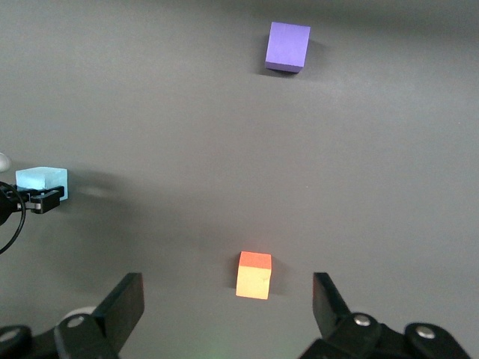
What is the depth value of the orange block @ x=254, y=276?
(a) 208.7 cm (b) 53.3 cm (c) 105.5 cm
b
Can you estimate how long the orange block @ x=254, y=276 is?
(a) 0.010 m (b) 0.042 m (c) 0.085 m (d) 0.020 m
c
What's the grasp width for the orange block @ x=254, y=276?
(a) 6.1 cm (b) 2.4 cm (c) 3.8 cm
a
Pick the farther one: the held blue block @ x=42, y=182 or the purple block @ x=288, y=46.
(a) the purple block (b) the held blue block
b
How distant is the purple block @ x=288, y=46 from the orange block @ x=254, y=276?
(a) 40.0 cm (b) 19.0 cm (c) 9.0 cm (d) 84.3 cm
a
